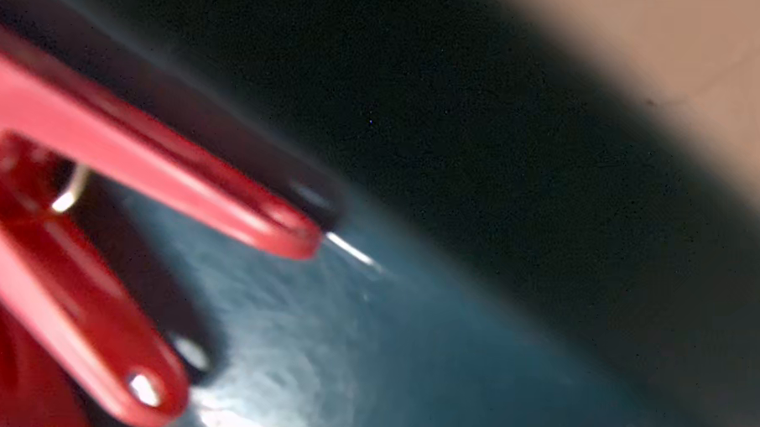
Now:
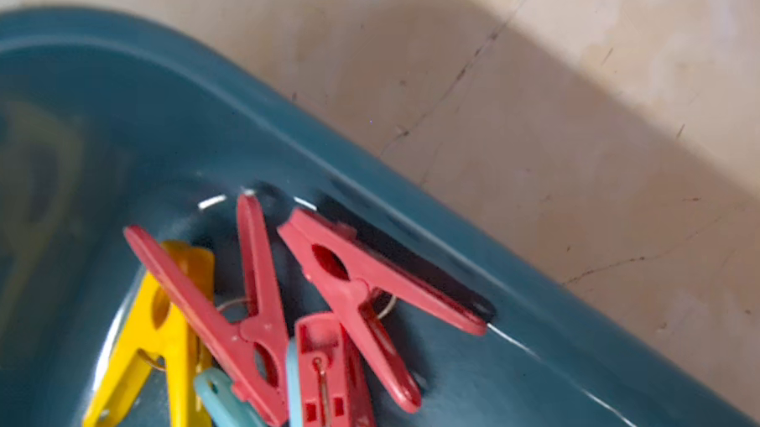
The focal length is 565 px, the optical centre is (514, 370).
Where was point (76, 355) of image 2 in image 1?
out of view
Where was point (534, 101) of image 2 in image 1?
out of view
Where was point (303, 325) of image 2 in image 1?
out of view
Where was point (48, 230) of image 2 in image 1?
out of view
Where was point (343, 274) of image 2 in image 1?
out of view
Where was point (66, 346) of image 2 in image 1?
out of view
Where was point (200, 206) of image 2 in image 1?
out of view
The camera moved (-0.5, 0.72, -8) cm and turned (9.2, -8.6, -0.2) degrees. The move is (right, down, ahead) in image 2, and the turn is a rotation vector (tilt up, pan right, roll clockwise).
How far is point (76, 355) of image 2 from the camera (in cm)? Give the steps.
Same point in image 1: out of view, so can't triangulate
Estimated depth ≈ 15.7 cm
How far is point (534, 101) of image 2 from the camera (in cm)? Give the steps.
Same point in image 1: out of view, so can't triangulate
Estimated depth ≈ 15.2 cm
